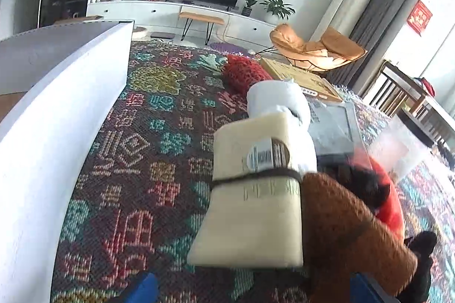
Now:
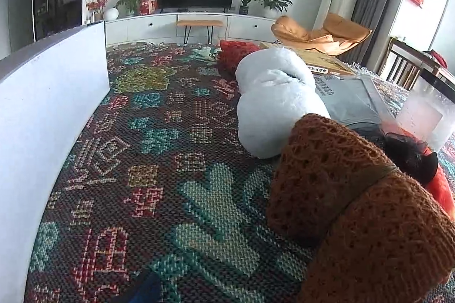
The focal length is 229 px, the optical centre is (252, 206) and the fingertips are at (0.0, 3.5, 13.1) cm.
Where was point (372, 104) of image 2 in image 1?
[350, 134]
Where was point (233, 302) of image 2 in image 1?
[231, 273]
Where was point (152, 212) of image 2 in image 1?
[172, 202]
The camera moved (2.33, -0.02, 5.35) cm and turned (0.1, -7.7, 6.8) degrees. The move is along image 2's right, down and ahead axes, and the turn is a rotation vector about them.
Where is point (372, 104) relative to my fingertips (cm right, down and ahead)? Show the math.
In image 1: (350, 134)
Lens distortion: too large to triangulate
Depth by eye ≈ 23.8 cm
Right of the camera ≈ 15.1 cm
Down from the camera ≈ -12.9 cm
Offset = (right, down, depth) - fingertips = (15.1, -12.9, 23.8) - (0.0, 3.5, 13.1) = (15.1, -16.4, 10.7) cm
Between the fingers? no
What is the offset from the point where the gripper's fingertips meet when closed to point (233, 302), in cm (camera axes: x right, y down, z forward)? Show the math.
In image 1: (231, 273)
Lens distortion: small
Corrected for the turn = (231, 273) rotated by (-0.1, 7.7, -6.8) degrees = (270, 274)
Parallax in x = 270 - 233 = 37 px
Pixels from centre = 270 - 252 = 18 px
Depth = (focal length × move right - pixels from centre × move ahead) / parallax = (229 × 2.33 - 18 × 5.35) / 37 = (533.57 - 96.3) / 37 = 437.27 / 37 = 11.8 cm
Right of the camera ≈ -1.1 cm
Down from the camera ≈ 5.2 cm
Offset = (right, down, depth) - fingertips = (-1.1, 5.2, 11.8) - (0.0, 3.5, 13.1) = (-1.1, 1.7, -1.3) cm
Between the fingers? maybe
